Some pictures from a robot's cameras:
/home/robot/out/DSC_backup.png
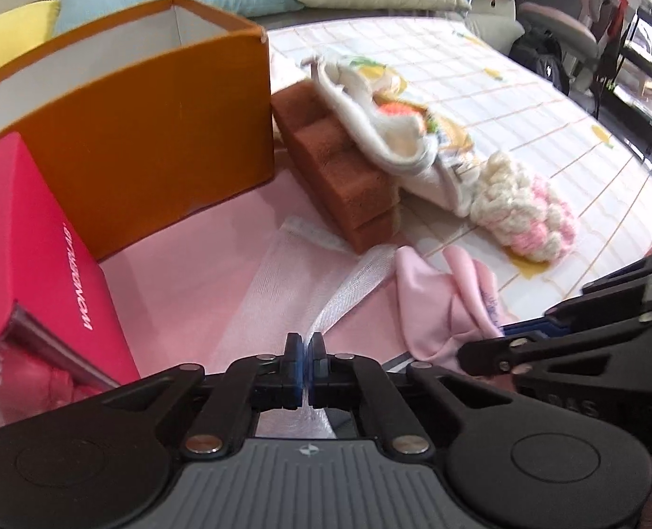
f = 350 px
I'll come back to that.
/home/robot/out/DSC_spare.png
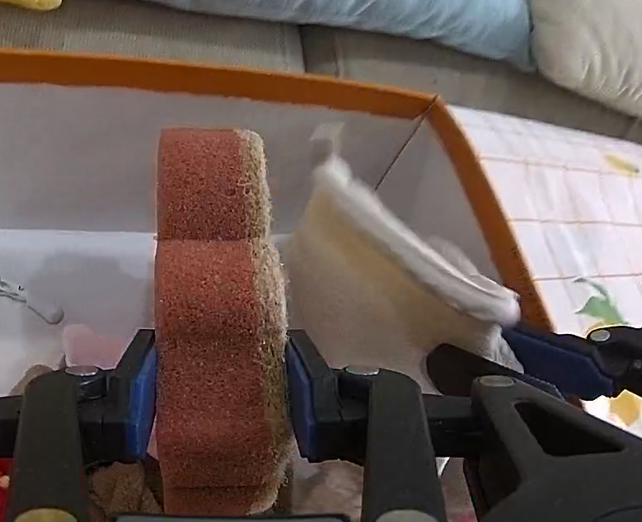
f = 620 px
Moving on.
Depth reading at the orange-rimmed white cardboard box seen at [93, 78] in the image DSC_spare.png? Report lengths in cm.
21.1

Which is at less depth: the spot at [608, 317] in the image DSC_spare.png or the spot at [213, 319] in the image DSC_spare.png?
spot at [213, 319] in the image DSC_spare.png

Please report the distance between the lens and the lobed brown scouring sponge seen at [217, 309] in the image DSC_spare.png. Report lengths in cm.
13.7

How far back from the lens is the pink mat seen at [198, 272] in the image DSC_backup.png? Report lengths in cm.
20.8

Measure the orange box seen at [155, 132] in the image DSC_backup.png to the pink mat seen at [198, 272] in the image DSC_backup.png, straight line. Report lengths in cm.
8.9

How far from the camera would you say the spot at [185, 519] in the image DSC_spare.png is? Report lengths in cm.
6.3

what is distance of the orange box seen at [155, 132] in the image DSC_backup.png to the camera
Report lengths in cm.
16.7

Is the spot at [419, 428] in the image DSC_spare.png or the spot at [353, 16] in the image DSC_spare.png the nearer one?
spot at [419, 428] in the image DSC_spare.png

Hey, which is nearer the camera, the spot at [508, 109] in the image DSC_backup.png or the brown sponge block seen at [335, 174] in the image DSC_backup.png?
brown sponge block seen at [335, 174] in the image DSC_backup.png

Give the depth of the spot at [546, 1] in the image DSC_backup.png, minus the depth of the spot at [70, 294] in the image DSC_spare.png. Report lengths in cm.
95.3

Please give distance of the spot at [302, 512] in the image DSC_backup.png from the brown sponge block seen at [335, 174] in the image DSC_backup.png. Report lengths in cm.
15.5

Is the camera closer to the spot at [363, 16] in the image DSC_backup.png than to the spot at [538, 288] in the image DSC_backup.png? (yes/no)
No

